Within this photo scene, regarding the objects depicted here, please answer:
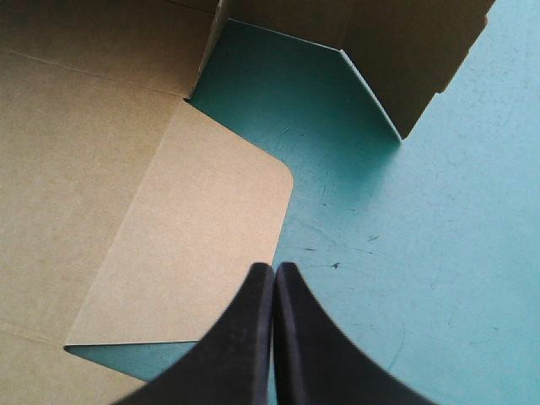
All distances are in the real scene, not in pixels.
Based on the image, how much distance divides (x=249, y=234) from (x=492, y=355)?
0.528 ft

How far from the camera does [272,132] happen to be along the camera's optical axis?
0.305 metres

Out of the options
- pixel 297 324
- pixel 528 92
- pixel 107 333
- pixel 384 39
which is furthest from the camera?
pixel 528 92

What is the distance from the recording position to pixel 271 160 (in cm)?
29.3

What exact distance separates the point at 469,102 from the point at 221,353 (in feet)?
1.078

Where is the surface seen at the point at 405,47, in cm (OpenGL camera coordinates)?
(8.6, 8.6, -26.6)

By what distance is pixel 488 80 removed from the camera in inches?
13.87

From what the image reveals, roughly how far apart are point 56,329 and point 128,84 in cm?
17.3

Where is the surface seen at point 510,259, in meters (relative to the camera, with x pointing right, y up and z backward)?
(0.159, -0.051, -0.278)

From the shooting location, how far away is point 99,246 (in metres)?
0.252

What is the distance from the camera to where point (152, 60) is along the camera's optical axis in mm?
323

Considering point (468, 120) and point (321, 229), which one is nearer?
point (321, 229)

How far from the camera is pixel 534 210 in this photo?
0.298 metres

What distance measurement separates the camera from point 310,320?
87 millimetres

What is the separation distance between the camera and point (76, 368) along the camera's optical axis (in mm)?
221

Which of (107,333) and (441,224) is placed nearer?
(107,333)

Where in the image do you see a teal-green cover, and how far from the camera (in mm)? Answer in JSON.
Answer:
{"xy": [455, 254], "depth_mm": 276}

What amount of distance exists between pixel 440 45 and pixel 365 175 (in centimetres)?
9.6
